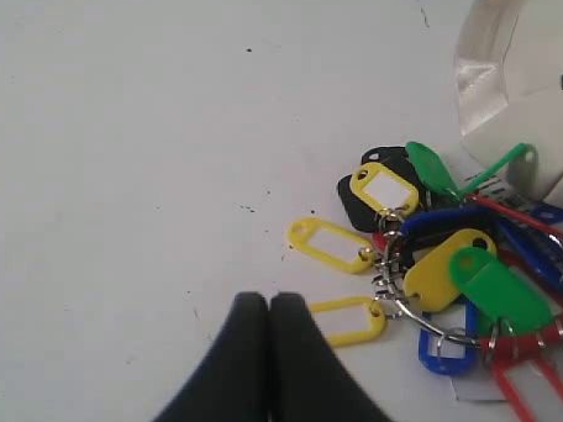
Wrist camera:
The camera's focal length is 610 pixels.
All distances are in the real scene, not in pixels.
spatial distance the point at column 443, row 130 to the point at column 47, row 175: 23.3 cm
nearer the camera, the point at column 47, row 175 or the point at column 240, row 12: the point at column 47, row 175
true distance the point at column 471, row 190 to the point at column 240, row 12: 26.5 cm
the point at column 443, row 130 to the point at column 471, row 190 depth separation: 5.5 cm
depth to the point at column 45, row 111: 39.9 cm
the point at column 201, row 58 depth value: 43.5 cm
